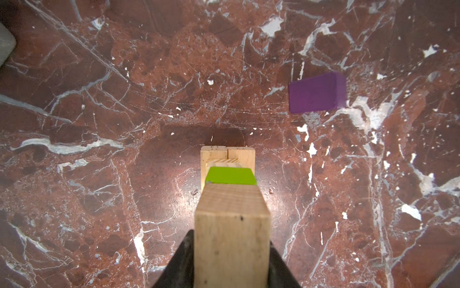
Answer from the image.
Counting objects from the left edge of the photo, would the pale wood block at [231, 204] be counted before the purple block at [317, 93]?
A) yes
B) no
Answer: A
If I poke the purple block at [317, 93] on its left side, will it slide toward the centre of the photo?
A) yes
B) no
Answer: B
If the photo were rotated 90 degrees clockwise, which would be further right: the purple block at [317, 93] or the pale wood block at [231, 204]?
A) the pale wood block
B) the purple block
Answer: B
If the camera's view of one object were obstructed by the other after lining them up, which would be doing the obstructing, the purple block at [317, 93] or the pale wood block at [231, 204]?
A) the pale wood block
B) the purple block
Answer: A
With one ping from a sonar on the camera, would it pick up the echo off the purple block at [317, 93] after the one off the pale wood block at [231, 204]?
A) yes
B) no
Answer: A
